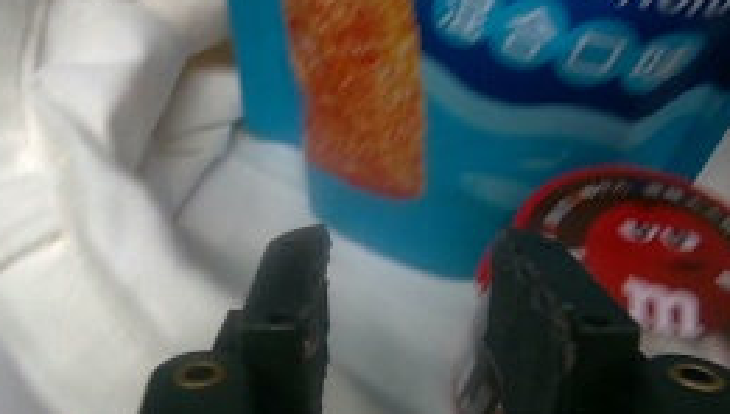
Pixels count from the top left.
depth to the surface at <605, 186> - 14.5 cm.
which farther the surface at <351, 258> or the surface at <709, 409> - The surface at <351, 258>.
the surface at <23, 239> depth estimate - 15.3 cm.
